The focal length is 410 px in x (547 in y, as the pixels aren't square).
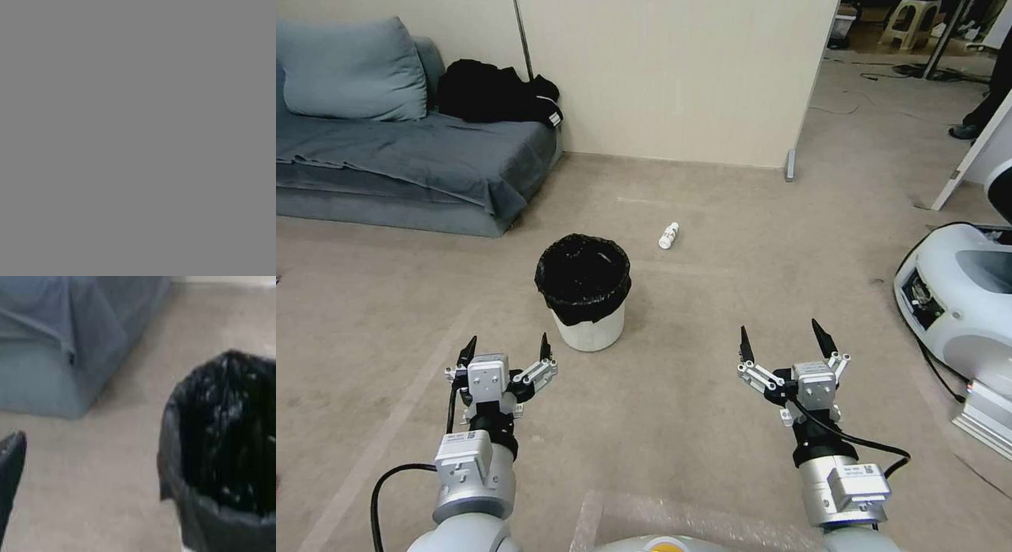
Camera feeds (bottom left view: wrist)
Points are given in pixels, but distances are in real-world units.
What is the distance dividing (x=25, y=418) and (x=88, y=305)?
12.07 inches

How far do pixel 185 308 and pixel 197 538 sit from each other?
1090 millimetres

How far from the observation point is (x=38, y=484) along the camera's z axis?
87.6 cm

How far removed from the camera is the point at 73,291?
0.887 meters

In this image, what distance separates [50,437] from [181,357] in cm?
42.3

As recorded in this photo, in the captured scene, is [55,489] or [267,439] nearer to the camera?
[267,439]

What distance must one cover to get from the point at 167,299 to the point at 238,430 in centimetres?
99.1

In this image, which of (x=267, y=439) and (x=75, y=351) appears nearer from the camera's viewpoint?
(x=267, y=439)

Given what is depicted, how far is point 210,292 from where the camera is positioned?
1.512 meters

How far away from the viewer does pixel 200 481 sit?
57.3 centimetres

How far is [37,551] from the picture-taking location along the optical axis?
74.1 centimetres

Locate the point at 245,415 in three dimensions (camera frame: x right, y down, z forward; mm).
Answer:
(151, 3, 576)

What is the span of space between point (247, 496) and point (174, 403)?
0.594ft

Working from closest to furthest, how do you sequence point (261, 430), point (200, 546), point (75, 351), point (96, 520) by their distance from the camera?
1. point (200, 546)
2. point (261, 430)
3. point (96, 520)
4. point (75, 351)

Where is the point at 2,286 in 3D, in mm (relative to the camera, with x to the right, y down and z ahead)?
(-298, -209, 930)

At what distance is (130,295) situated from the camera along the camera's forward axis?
1114 millimetres

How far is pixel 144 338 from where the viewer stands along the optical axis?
1321 millimetres

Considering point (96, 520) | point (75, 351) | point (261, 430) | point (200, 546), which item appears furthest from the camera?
point (75, 351)

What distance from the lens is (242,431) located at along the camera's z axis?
0.580 meters

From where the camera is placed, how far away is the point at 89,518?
0.785 metres

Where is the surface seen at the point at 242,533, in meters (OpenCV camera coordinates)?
(0.095, 0.082, 0.368)

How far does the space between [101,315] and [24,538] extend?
1.287 ft
